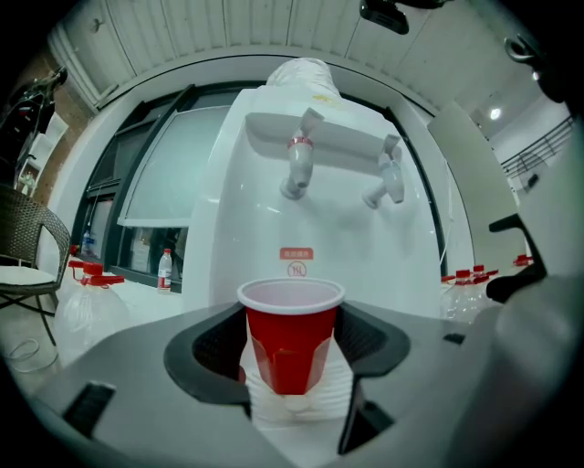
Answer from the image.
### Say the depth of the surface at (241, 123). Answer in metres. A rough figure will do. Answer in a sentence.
I'd say 0.14 m.

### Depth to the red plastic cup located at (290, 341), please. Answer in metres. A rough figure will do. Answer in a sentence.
Its depth is about 0.08 m.

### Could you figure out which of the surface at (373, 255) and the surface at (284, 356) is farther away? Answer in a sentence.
The surface at (373, 255) is further.

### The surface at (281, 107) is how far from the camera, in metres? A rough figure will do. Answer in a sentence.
That's 0.15 m.

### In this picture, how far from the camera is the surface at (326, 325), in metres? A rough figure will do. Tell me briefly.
About 0.09 m from the camera.

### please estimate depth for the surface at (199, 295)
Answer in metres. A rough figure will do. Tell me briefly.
Depth: 0.09 m.

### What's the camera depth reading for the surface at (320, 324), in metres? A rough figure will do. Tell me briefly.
Approximately 0.09 m.

